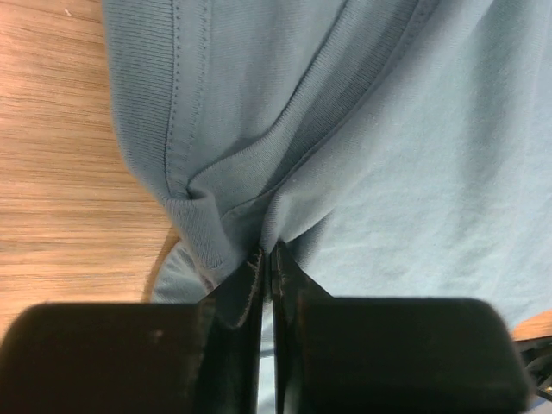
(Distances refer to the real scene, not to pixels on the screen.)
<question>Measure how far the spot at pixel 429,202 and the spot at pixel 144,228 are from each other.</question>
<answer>~5.3 inches</answer>
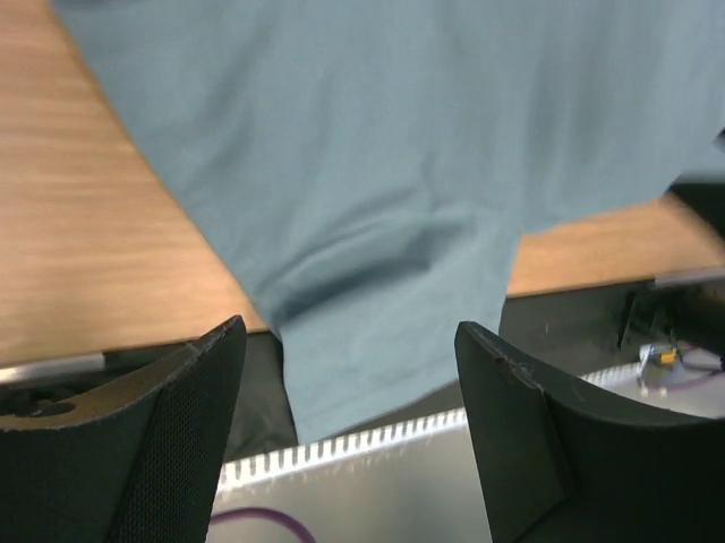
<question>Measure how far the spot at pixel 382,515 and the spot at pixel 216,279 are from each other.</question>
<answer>~11.4 inches</answer>
